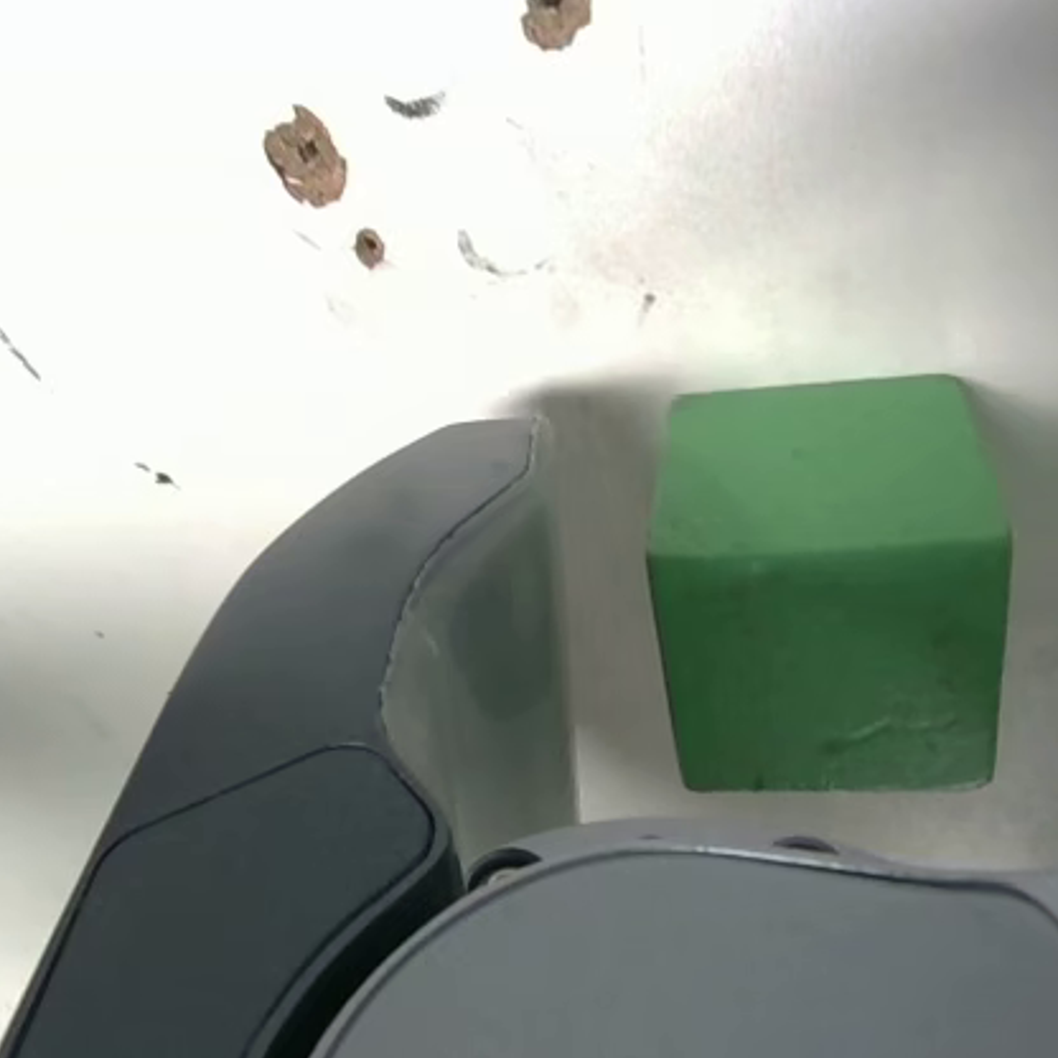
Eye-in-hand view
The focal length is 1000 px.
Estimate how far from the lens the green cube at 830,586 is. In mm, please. 110 millimeters
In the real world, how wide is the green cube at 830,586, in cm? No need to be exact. 4 centimeters
